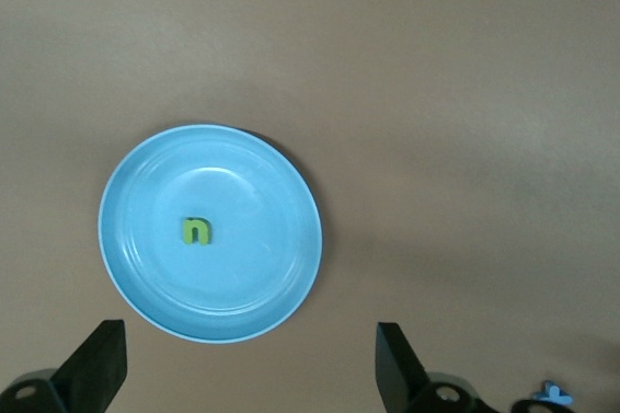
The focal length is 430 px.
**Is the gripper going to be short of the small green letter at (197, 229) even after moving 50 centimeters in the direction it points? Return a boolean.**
false

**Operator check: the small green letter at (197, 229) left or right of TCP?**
left

